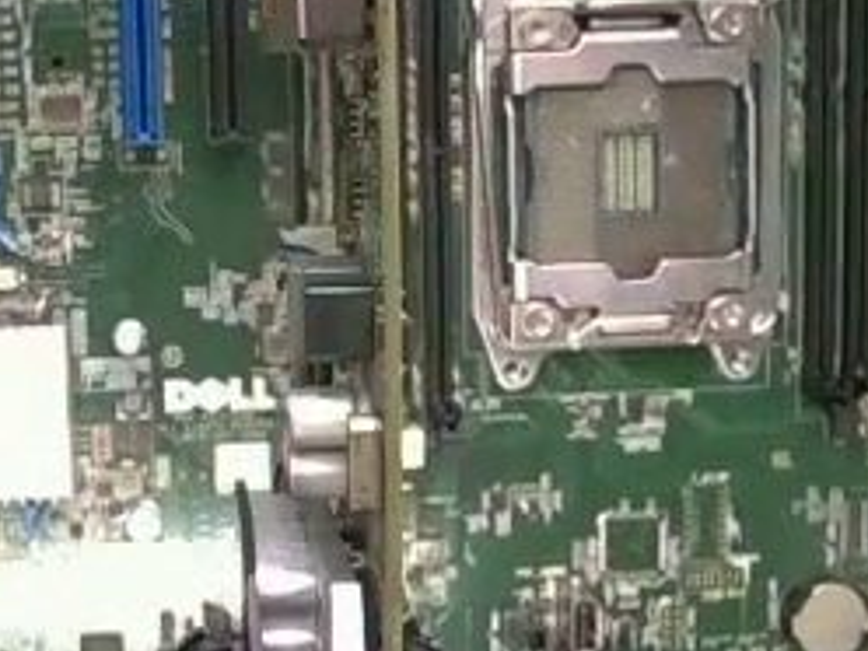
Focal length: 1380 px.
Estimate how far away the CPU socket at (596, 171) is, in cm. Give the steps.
Physical size ≈ 7.5 cm
Endpoints: (474, 171), (778, 171)
Size in the image = 778 - 474 = 304 px
Distance = focal length * physical size / size in the image = 1380 * 7.5 / 304 = 34.0 cm
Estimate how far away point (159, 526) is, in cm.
33.2
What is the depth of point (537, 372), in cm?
33.6
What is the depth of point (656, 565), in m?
0.343
